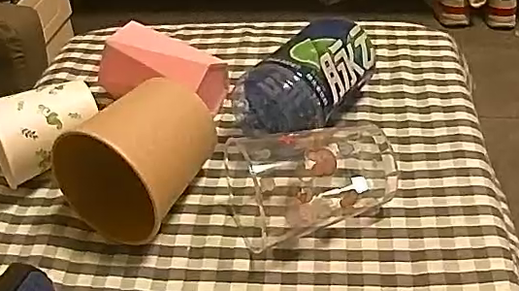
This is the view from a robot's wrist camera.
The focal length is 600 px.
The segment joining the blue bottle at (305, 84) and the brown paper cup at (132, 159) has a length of 13.9 centimetres.
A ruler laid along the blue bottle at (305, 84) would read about 12.2 centimetres.
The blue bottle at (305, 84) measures 6.7 centimetres across.
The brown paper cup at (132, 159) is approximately 7.2 centimetres in width.
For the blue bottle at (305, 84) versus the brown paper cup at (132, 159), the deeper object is the blue bottle.
